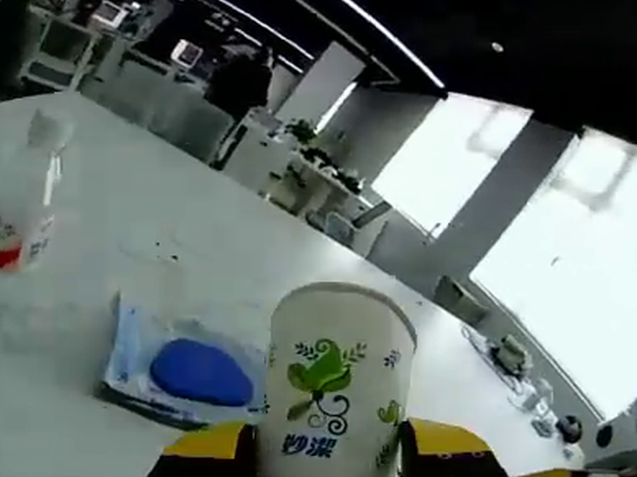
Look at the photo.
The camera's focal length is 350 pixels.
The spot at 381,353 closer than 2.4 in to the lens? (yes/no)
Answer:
no
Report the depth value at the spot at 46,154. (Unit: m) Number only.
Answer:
0.166
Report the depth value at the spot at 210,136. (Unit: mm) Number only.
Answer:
1057
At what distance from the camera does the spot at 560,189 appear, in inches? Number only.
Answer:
93.9
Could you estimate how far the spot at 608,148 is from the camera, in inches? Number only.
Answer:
83.0
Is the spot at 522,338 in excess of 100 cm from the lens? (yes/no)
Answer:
yes
